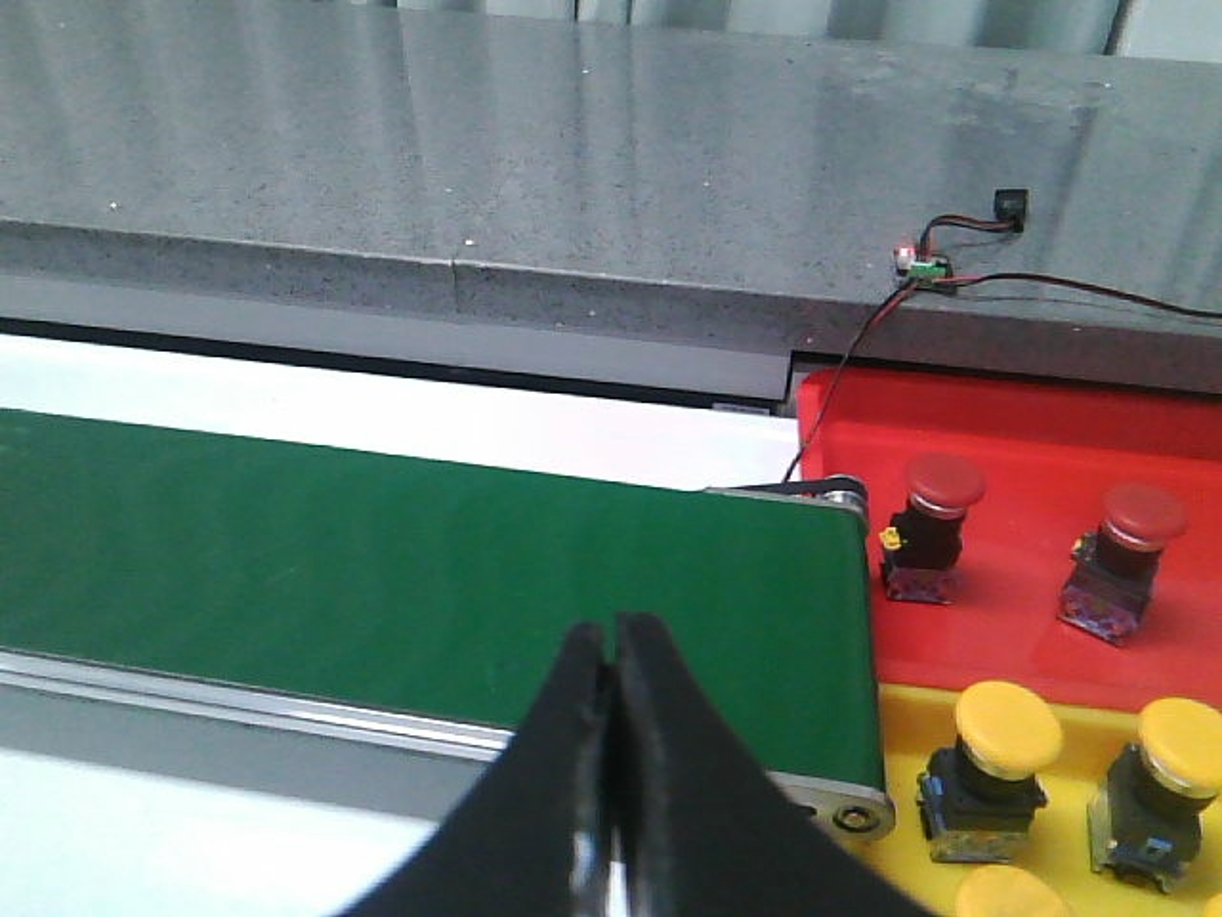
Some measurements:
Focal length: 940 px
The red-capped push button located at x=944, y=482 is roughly 3.4 centimetres across.
